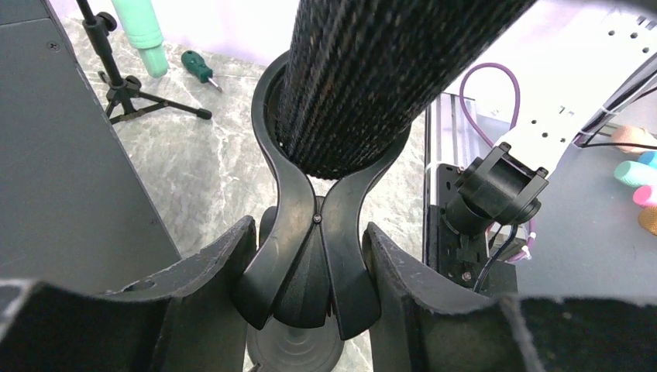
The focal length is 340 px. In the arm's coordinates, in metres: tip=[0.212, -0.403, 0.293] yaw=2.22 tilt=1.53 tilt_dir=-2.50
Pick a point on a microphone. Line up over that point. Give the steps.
Microphone: at (140, 21)
Spot straight below the gripper: (313, 227)
Error right in the picture ≈ -0.165 m
Error up in the picture ≈ 0.232 m
Picture right, in the arm's axes = (cos(yaw), sin(yaw)) = (cos(2.22), sin(2.22)) = (-0.605, 0.797)
Picture up, in the arm's axes = (-sin(yaw), cos(yaw)) = (-0.797, -0.605)
Move = error right × picture right + error up × picture up = -0.165 × (-0.605, 0.797) + 0.232 × (-0.797, -0.605) = (-0.085, -0.272) m
Target = tip + move = (0.212, -0.403) + (-0.085, -0.272) = (0.127, -0.675) m
Length of the move = √((-0.085)² + (-0.272)²) = 0.285 m
Lined up before the move (within 0.02 m)? 0.285 ≥ 0.02, so no
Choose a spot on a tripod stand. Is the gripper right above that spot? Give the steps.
Tripod stand: at (99, 25)
Spot straight below the gripper: (313, 227)
Error right in the picture ≈ -0.249 m
Error up in the picture ≈ 0.303 m
Picture right, in the arm's axes = (cos(yaw), sin(yaw)) = (cos(2.22), sin(2.22)) = (-0.605, 0.797)
Picture up, in the arm's axes = (-sin(yaw), cos(yaw)) = (-0.797, -0.605)
Move = error right × picture right + error up × picture up = -0.249 × (-0.605, 0.797) + 0.303 × (-0.797, -0.605) = (-0.091, -0.382) m
Target = tip + move = (0.212, -0.403) + (-0.091, -0.382) = (0.121, -0.785) m
Length of the move = √((-0.091)² + (-0.382)²) = 0.393 m
Lined up (within 0.02 m)? 0.393 ≥ 0.02, so no
